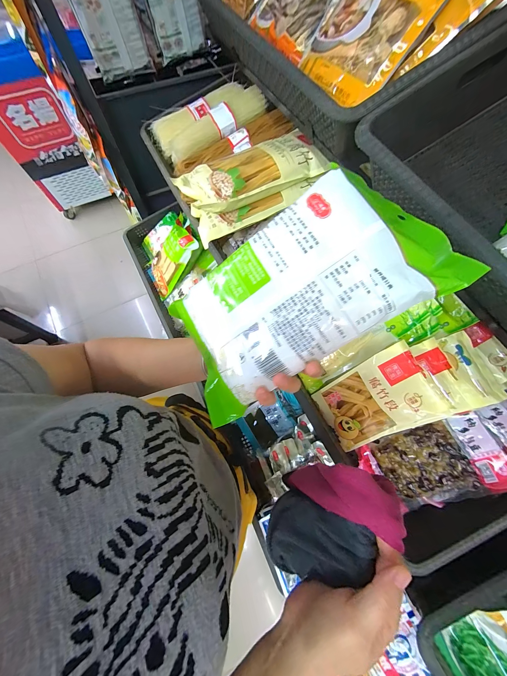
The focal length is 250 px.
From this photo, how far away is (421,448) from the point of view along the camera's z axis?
1.403 ft

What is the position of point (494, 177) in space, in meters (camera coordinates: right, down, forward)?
(0.351, -0.232, 0.356)

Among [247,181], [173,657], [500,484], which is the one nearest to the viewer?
[173,657]

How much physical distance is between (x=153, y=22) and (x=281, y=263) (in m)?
0.95

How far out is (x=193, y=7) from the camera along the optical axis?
2.158ft

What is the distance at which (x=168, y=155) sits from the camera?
69.1cm

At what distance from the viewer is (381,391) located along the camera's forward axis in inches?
15.73

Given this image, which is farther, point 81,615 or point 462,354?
point 462,354

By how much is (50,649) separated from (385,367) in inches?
17.37

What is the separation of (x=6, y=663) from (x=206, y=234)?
1.854 feet

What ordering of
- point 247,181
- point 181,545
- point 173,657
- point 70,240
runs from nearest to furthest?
point 173,657 < point 181,545 < point 247,181 < point 70,240

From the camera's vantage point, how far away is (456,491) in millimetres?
406

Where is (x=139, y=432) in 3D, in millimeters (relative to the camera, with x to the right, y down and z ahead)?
(-106, 87, 228)

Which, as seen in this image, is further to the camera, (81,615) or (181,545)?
(181,545)

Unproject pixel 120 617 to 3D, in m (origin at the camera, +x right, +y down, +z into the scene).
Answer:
(-0.084, 0.178, 0.156)

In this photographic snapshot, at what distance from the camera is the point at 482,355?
15.96 inches

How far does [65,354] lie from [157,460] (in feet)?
0.58

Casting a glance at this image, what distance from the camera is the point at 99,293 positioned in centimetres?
181.7

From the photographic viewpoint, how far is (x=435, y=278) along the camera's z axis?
18.9 centimetres

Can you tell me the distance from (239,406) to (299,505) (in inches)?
5.36

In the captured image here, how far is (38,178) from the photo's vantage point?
1.51 meters

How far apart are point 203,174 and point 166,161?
0.33 metres
